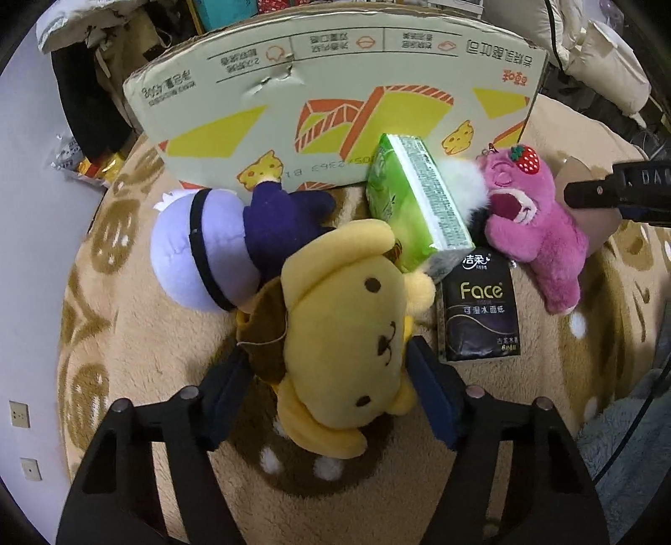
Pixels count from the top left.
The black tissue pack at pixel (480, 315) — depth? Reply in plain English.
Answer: Around 4.8 in.
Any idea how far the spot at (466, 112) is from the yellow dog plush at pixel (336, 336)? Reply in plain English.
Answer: About 6.1 in apart.
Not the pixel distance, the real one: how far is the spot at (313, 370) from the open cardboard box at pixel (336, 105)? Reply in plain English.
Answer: The distance is about 4.8 in.
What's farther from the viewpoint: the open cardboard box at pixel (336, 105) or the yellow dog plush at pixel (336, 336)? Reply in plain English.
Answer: The open cardboard box is the farther one.
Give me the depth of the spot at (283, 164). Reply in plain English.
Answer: Looks like 5.4 in.
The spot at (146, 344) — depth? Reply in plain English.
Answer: The spot at (146, 344) sits about 5.7 in away.
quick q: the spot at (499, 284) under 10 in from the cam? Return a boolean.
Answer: True
